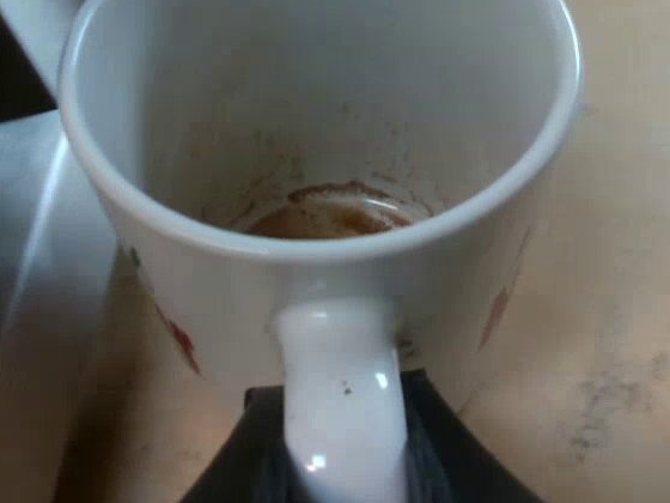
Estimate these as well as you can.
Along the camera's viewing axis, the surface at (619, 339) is 18.7 cm out.
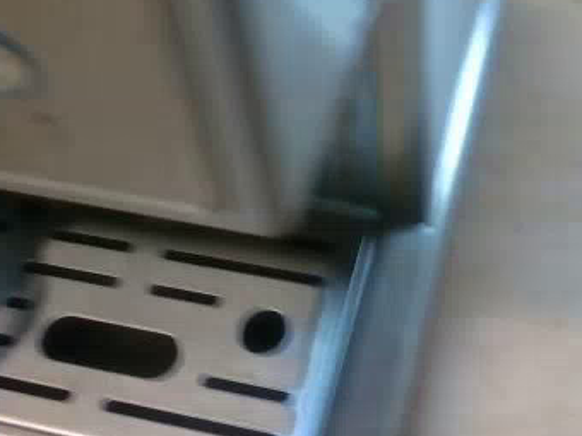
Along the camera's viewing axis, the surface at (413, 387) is 43.7 cm out.
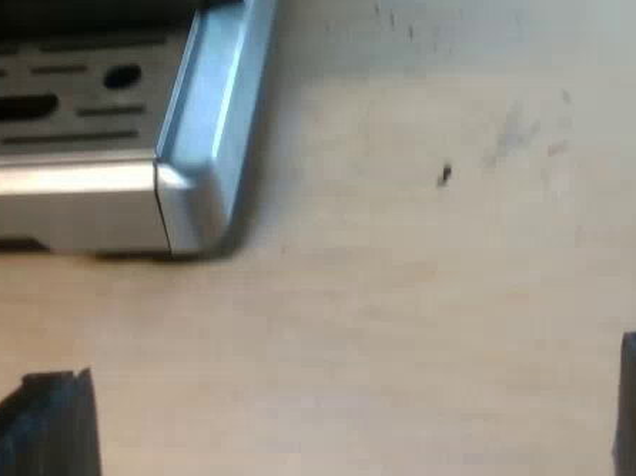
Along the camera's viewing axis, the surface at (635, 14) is 47.2 cm out.
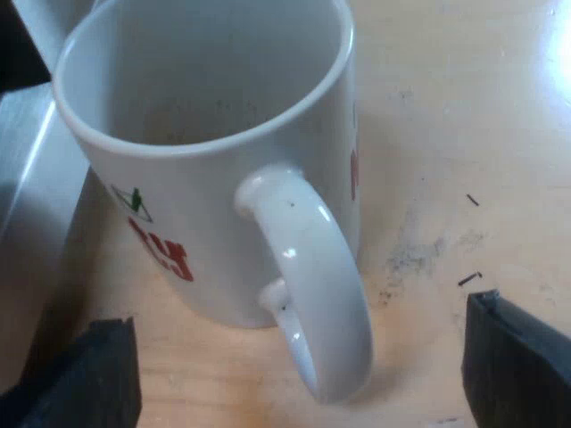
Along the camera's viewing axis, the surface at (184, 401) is 18.8 cm out.
